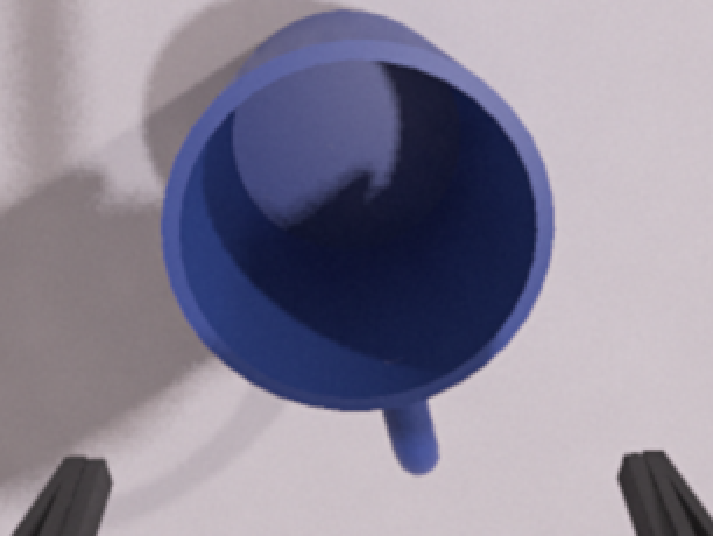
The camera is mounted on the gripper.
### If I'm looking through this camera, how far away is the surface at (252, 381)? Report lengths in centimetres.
13.8cm

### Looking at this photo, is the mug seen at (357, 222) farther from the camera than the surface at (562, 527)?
no

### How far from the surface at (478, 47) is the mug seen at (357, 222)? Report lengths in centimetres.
5.7cm

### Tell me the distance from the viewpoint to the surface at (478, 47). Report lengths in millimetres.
200mm

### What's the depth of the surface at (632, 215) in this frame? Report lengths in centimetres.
21.8cm

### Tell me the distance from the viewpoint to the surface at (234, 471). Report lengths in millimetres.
246mm

